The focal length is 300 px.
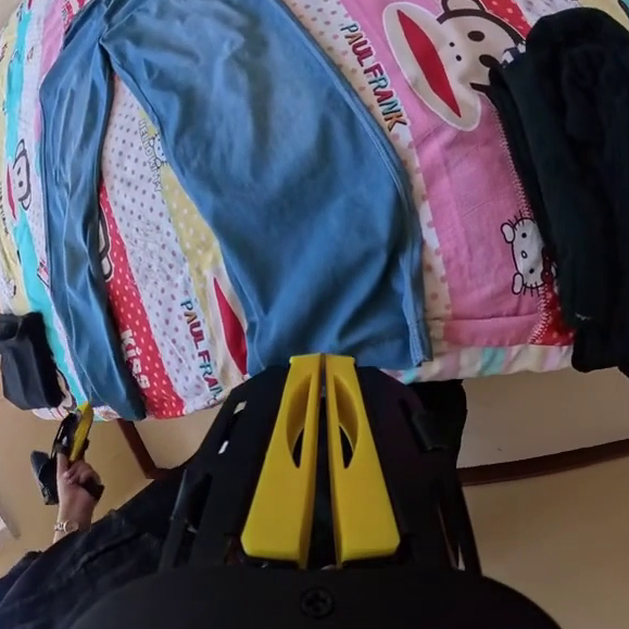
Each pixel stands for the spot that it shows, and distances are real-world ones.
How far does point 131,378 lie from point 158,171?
346 millimetres

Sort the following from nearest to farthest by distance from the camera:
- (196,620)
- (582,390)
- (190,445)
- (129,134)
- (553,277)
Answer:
1. (196,620)
2. (553,277)
3. (129,134)
4. (582,390)
5. (190,445)

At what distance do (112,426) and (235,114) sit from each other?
1.676m

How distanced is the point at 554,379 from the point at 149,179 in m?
1.122

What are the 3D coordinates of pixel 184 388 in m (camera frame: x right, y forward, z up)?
(-0.205, 0.439, -0.110)

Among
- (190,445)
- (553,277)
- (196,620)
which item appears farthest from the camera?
(190,445)

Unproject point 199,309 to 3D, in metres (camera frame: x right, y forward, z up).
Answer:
(-0.158, 0.402, 0.010)

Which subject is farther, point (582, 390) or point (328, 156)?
point (582, 390)

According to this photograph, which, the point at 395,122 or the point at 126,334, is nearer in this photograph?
the point at 395,122

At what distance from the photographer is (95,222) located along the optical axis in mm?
440

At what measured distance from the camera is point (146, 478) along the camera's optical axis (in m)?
1.471

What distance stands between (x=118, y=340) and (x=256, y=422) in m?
0.502

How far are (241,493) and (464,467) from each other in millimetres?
1163

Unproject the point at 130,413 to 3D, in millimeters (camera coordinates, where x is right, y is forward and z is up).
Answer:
(-346, 488, -173)

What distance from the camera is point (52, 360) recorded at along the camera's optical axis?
57.7cm

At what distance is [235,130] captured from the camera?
0.342 metres

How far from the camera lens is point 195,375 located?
0.420m

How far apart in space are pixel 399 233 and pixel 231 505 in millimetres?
300

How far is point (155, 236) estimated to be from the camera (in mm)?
409

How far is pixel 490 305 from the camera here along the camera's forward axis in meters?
0.288

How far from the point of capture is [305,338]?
1.106ft

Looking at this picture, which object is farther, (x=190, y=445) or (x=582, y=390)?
(x=190, y=445)

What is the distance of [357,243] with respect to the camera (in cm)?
31.5
